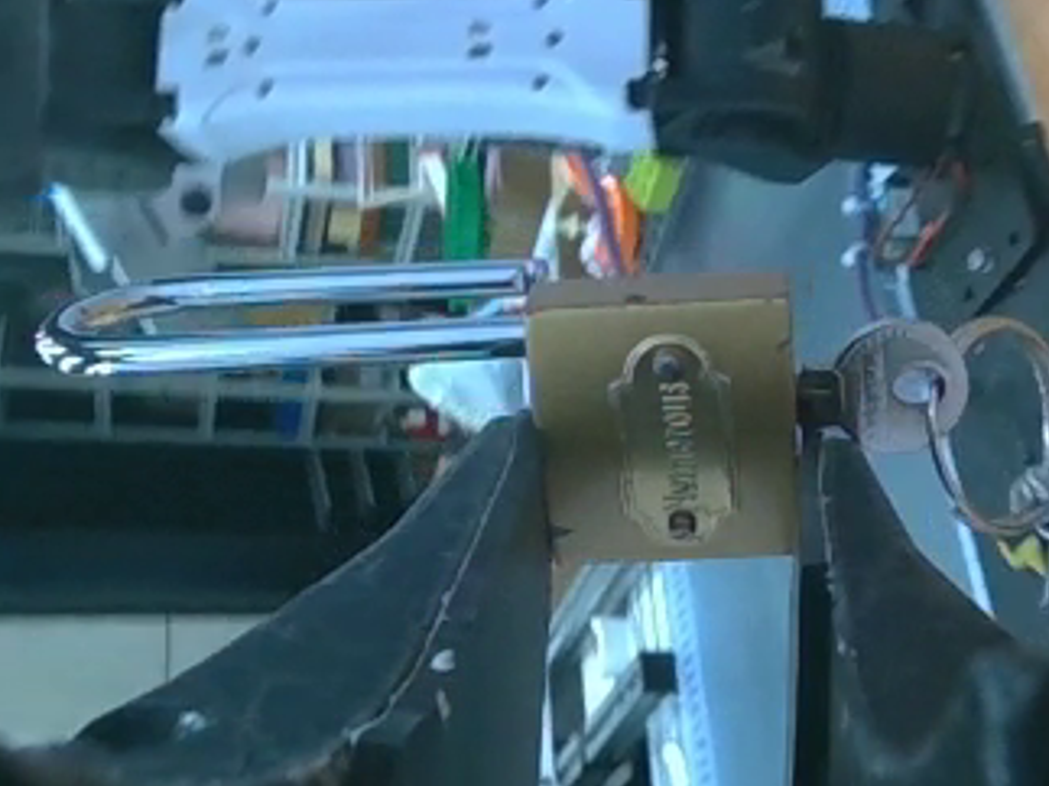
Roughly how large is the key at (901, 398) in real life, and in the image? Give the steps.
True size ≈ 1.3 cm
Edge pixels: (901, 323), (901, 449)
Size in pixels = 449 - 323 = 126 px
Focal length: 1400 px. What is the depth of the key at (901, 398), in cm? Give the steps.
Depth = focal length × true size / size in pixels = 1400 × 1.3 / 126 = 14.4 cm
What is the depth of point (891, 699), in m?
0.07
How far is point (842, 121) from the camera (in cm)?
57.9
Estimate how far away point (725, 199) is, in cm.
88.3
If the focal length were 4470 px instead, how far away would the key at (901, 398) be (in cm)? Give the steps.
Depth = focal length × true size / size in pixels = 4470 × 1.3 / 126 = 46.1 cm
